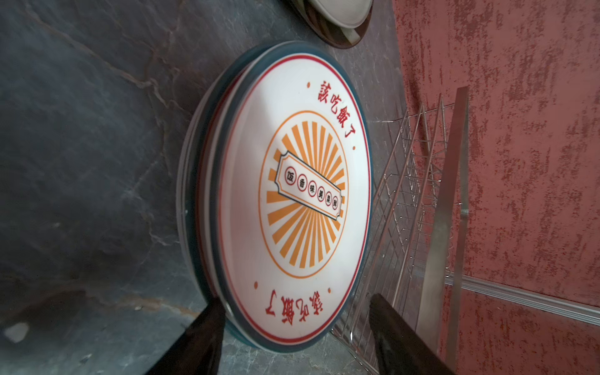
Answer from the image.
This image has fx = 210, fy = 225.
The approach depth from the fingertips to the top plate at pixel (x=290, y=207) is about 6 cm.
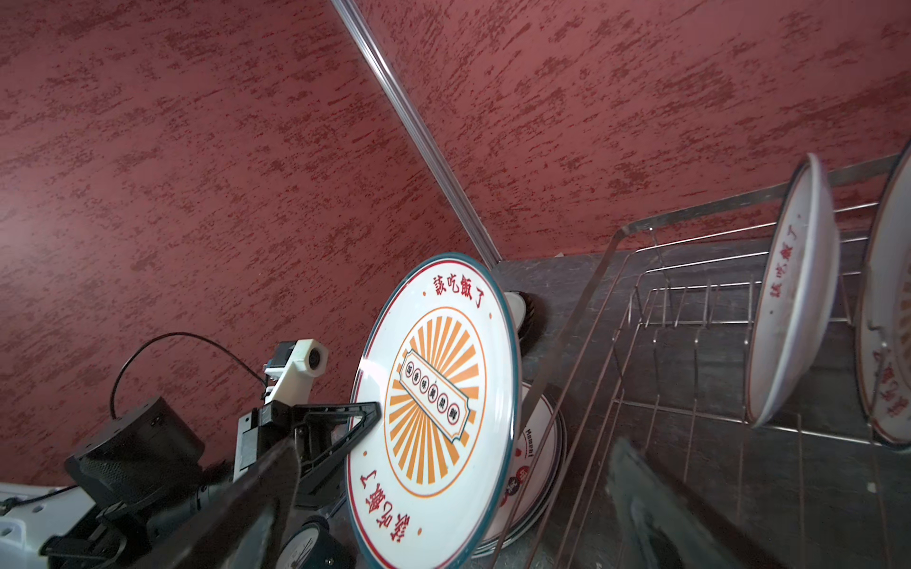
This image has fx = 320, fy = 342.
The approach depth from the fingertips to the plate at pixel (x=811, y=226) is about 10 cm.
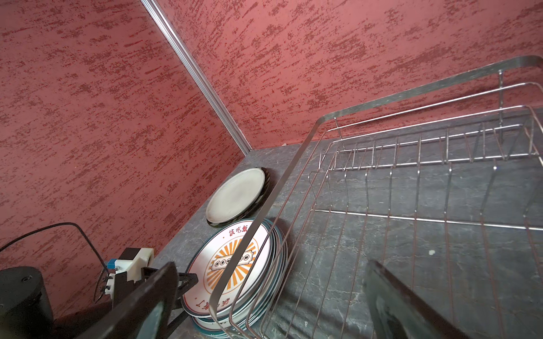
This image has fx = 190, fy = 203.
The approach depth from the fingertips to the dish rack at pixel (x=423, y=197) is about 18 cm.
